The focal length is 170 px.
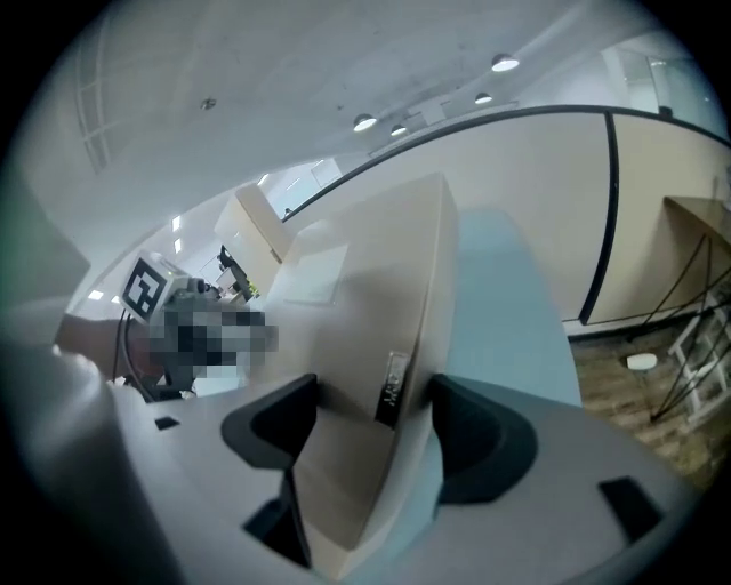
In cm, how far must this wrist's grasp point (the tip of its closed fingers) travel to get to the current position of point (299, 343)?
4.9

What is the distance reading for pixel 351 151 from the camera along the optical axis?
4.61 m

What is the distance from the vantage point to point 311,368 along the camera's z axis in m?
0.10

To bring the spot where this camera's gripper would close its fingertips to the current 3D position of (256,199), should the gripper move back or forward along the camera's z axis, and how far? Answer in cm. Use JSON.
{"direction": "forward", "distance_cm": 18.9}

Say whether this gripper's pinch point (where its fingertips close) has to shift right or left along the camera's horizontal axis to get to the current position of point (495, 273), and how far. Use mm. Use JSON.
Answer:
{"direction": "right", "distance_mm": 222}

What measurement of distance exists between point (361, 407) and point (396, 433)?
22 mm

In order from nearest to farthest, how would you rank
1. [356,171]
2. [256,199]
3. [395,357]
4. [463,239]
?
[395,357]
[256,199]
[463,239]
[356,171]

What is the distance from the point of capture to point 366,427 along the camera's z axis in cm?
7.0

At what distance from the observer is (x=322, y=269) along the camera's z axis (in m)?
0.14

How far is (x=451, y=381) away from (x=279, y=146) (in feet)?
14.37

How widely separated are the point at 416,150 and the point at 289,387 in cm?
60.9

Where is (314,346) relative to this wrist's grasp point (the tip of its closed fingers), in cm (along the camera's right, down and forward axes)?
(-3.2, -1.3, 0.2)

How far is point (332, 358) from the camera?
3.90 inches

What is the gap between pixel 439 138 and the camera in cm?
38.2

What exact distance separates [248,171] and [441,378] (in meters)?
3.88

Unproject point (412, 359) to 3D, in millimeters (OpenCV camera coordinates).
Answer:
(19, 33, 74)

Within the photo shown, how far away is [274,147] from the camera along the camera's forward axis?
2600 mm

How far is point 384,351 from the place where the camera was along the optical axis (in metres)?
0.08

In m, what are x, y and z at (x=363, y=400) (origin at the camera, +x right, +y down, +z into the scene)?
(-0.004, 0.057, 0.077)

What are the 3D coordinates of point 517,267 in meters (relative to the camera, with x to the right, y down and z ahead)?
(0.254, -0.035, 0.246)

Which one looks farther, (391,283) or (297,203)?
(297,203)

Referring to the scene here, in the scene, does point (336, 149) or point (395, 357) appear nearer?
point (395, 357)

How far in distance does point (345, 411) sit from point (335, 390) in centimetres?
1.4

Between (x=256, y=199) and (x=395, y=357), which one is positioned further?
(x=256, y=199)

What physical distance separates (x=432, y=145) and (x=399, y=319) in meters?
0.56

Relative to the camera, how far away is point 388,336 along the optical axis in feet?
0.28

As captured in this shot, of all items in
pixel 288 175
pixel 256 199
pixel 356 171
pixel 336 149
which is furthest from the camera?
pixel 288 175
